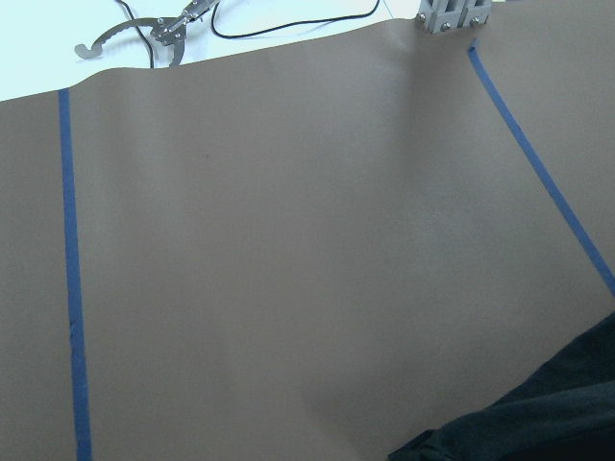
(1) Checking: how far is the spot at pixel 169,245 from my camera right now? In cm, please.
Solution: 35.9
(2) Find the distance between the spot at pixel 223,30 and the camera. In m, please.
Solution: 0.619
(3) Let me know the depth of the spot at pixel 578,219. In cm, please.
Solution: 37.0
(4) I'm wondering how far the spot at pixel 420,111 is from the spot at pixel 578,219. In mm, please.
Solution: 165
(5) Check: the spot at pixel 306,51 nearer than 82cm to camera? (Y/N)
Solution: Y
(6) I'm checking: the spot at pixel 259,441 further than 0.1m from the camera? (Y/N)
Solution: Y
